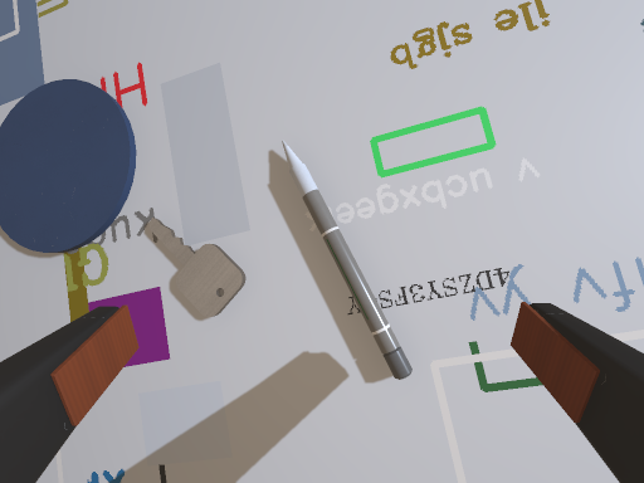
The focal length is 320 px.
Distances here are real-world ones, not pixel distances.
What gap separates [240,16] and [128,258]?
0.133 meters

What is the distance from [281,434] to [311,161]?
12.1cm

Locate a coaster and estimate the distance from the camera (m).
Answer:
(64, 166), 0.168 m

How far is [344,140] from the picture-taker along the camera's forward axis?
0.464 ft

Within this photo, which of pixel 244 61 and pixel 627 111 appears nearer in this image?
pixel 627 111

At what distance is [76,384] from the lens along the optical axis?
6.9 centimetres

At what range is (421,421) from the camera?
126 mm

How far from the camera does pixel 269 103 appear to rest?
150 mm

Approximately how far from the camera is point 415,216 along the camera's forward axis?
0.132 m

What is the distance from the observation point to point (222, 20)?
0.159 m

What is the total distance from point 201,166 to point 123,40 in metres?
0.088

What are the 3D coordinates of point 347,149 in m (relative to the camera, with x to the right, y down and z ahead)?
(0.011, -0.041, 0.141)

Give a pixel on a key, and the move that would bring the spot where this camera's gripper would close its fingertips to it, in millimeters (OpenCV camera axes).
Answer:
(203, 272), offset (-56, -9, 57)

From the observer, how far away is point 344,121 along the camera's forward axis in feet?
0.466

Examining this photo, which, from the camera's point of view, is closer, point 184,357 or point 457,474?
point 457,474

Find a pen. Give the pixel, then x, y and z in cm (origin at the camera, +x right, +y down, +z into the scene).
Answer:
(349, 268), at (1.1, 1.1, 12.9)

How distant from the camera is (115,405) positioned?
15.5 centimetres

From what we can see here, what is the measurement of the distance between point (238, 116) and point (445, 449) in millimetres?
170

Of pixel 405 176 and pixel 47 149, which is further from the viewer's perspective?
pixel 47 149

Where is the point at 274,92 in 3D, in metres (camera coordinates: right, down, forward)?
(-0.022, -0.071, 0.150)
